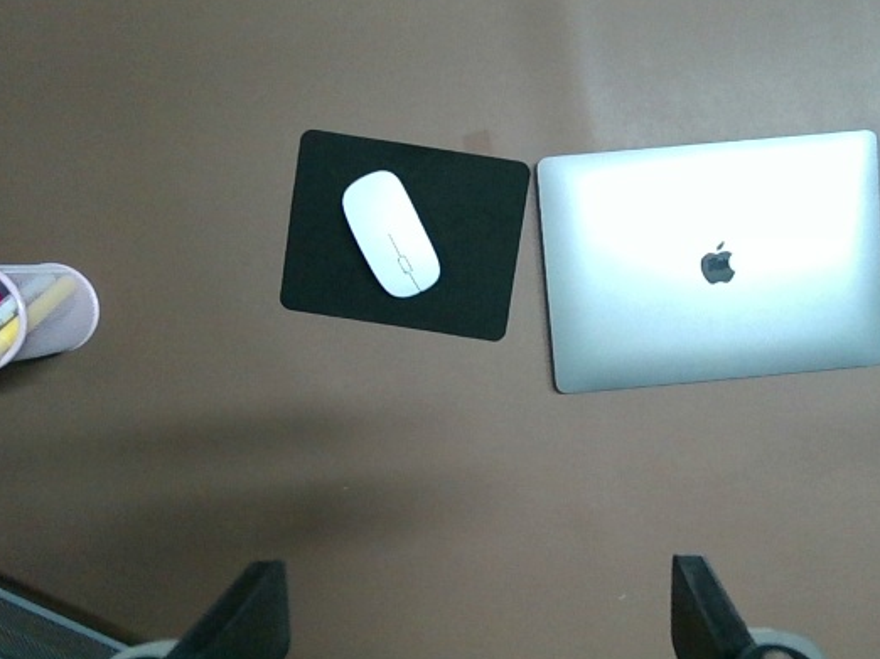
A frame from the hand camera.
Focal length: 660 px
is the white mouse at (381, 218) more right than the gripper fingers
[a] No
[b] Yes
a
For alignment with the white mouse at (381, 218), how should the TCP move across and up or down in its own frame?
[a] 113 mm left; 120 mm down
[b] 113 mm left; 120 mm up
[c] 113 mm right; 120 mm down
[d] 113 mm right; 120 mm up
b
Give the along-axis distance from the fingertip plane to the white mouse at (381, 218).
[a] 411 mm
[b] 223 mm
a
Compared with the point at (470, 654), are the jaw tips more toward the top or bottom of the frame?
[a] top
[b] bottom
a
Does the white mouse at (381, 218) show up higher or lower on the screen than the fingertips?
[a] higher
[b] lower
a
